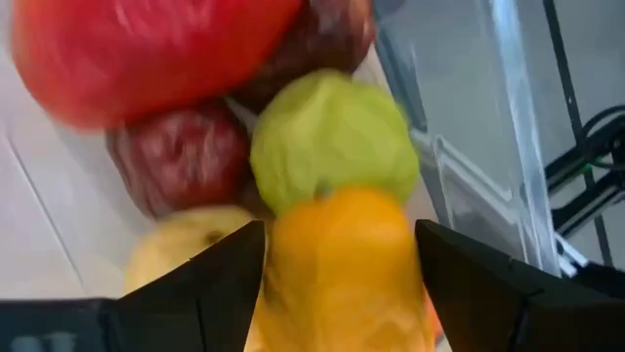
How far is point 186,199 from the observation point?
0.472ft

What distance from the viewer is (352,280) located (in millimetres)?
84

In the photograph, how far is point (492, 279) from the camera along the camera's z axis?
0.068 m

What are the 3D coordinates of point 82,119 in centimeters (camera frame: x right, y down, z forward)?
(-9.4, -2.4, 12.6)

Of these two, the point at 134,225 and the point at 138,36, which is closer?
the point at 138,36

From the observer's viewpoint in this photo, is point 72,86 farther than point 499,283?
Yes

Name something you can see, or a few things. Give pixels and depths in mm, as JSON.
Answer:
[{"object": "green apple", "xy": [332, 137], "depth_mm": 110}, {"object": "orange fruit", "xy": [336, 269], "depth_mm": 84}]

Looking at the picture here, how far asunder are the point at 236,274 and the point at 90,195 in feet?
0.600

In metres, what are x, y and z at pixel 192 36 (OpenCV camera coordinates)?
(-0.042, -0.049, 0.107)

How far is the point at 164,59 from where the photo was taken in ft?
0.360

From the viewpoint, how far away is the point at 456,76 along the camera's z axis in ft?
0.982

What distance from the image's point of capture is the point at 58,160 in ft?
0.651

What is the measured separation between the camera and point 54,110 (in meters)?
0.124

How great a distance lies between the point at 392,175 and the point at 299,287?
0.049m

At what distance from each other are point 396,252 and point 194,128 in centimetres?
10.1

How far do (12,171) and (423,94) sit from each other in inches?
12.15

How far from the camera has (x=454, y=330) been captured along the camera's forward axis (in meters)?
0.083
